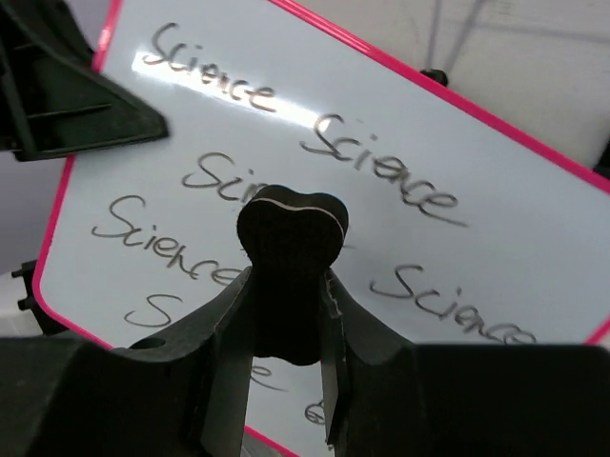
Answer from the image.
How far from the camera would you say point 337,145 is? -> about 21.2 cm
What's the camera depth reading for point 181,211? -> about 24.7 cm
Estimate how far from the lens point 286,181 is. -> about 22.3 cm
If I'm looking through this camera, how far away is point 173,201? -> about 24.5 cm
